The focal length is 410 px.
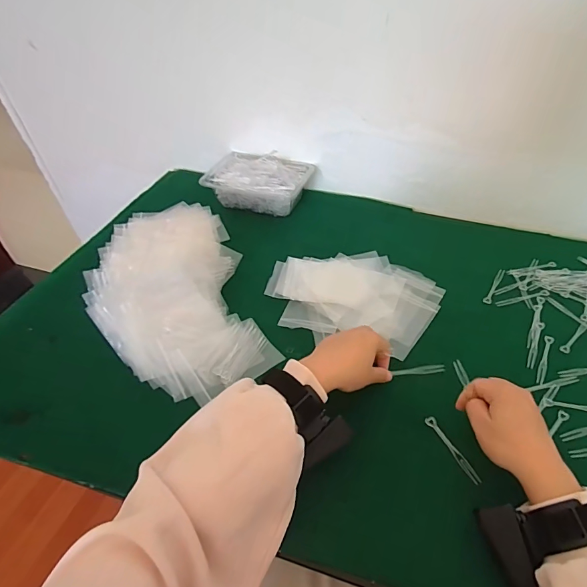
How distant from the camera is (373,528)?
17.78 inches

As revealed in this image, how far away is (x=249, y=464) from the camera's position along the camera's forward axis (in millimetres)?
339

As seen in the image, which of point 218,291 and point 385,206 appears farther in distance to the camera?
point 385,206

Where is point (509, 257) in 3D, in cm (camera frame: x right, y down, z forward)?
(34.9, -5.6, 63.9)

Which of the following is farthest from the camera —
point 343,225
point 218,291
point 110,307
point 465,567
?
point 343,225

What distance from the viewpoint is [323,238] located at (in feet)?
2.271

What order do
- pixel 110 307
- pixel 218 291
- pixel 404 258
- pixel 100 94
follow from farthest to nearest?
pixel 100 94
pixel 404 258
pixel 218 291
pixel 110 307

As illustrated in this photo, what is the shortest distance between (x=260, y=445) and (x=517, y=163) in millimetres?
690

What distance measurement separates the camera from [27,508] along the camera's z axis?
47.38 inches

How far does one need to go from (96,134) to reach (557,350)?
104.5cm

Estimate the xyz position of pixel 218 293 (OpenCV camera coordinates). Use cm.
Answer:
(-9.9, 0.4, 57.7)

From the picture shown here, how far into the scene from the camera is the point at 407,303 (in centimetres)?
57.3

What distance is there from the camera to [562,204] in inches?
27.67

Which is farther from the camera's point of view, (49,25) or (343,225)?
(49,25)

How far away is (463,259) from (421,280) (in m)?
0.095

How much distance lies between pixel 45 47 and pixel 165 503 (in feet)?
2.978

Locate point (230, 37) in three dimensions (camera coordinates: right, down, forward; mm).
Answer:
(-109, -462, 841)

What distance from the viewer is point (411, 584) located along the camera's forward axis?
1.361 feet

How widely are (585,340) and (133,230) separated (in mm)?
646

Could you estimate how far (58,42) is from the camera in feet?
2.905

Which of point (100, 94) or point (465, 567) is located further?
point (100, 94)

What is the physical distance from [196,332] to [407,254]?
346 mm

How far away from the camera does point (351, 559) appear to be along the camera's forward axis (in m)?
0.437
